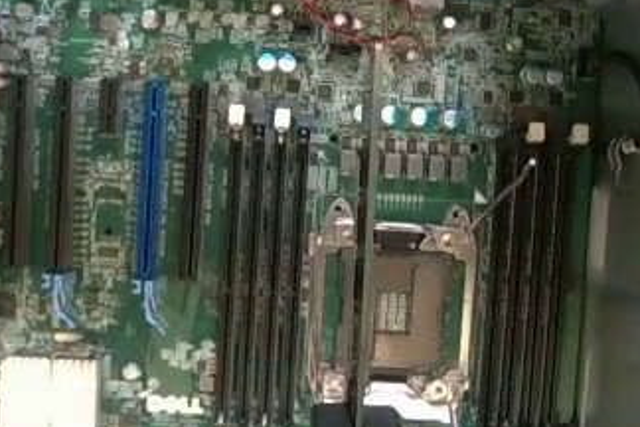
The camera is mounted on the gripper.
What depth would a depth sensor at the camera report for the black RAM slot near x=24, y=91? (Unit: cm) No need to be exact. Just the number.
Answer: 36
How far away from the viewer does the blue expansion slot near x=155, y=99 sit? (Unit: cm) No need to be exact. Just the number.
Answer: 36
